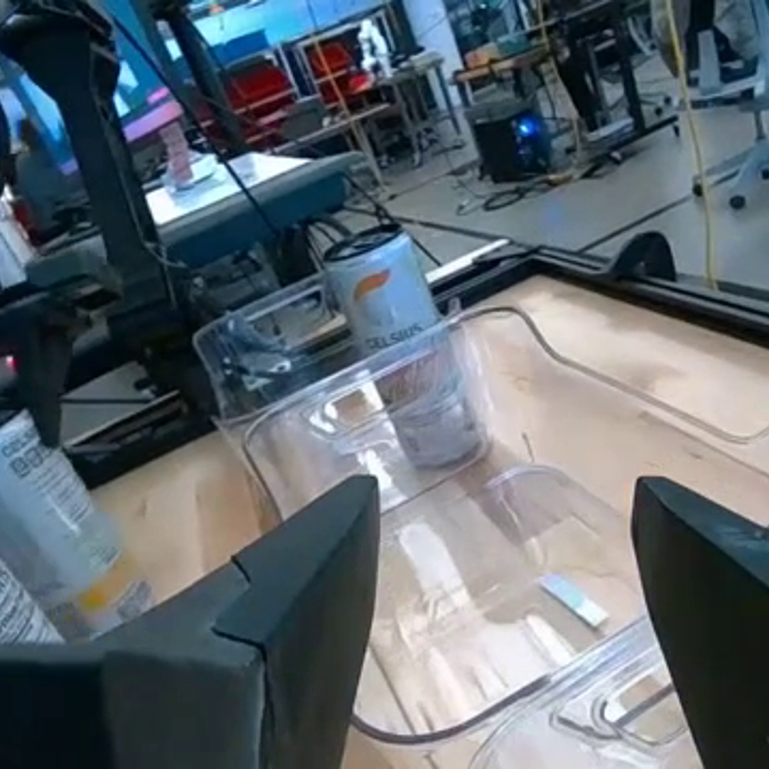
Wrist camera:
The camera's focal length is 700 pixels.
> gap between jaw tips and the can at column 11, row 481?
~361 millimetres
